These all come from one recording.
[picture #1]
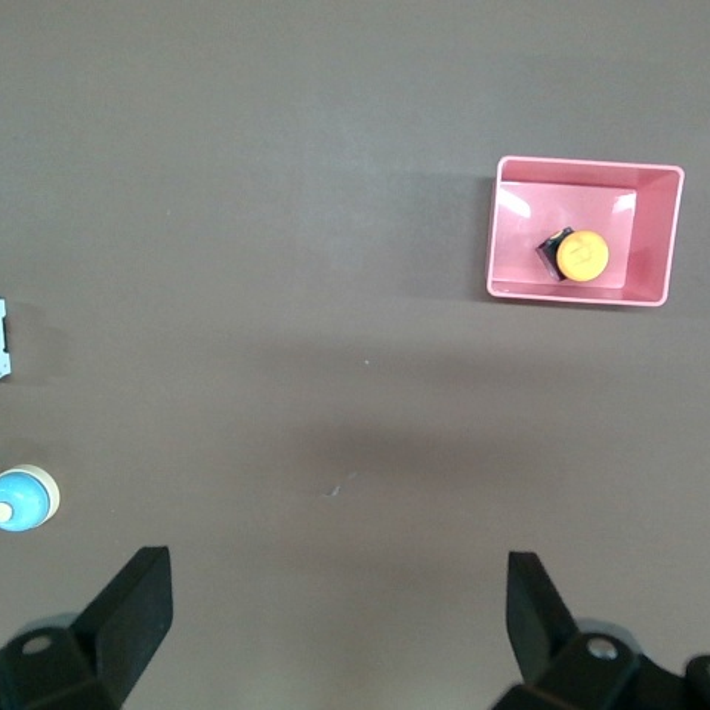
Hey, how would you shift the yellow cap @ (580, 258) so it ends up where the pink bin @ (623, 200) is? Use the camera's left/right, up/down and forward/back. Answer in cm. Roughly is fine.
6 right / 6 up / 7 forward
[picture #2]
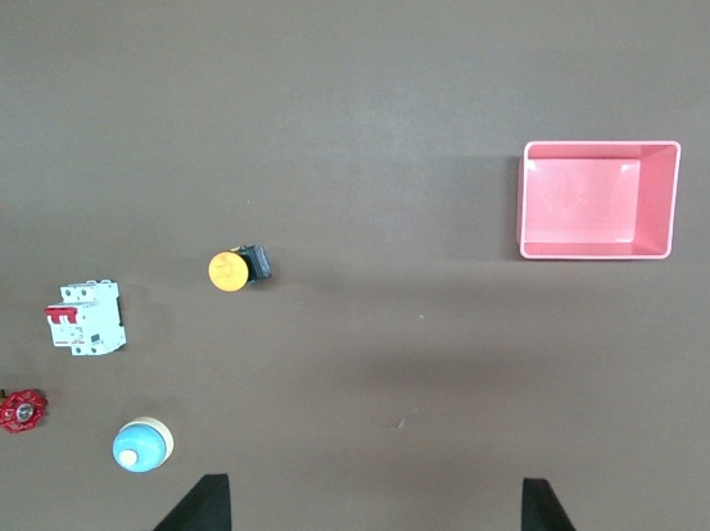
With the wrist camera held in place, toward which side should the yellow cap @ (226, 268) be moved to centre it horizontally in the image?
right
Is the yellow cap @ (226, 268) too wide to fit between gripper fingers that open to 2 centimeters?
Yes
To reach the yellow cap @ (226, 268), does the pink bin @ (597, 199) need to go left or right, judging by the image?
left
